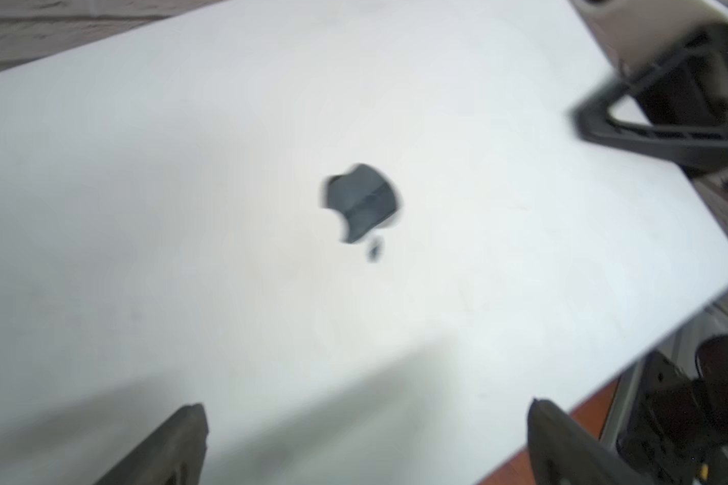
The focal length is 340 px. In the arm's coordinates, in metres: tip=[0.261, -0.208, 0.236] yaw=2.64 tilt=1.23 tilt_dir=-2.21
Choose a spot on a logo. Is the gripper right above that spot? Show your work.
Logo: at (360, 202)
Where the gripper would land: (323, 451)
Gap right in the image ≈ -0.002 m
Gap up in the image ≈ 0.080 m
Image right, in the arm's axes = (cos(yaw), sin(yaw)) = (cos(2.64), sin(2.64)) = (-0.877, 0.481)
Image up, in the arm's axes = (-sin(yaw), cos(yaw)) = (-0.481, -0.877)
Move = gap right × image right + gap up × image up = -0.002 × (-0.877, 0.481) + 0.080 × (-0.481, -0.877) = (-0.037, -0.071) m
New position = tip + move = (0.261, -0.208) + (-0.037, -0.071) = (0.224, -0.279) m
Distance to move = √((-0.037)² + (-0.071)²) = 0.080 m
Lined up (within 0.02 m)? 0.080 ≥ 0.02, so no
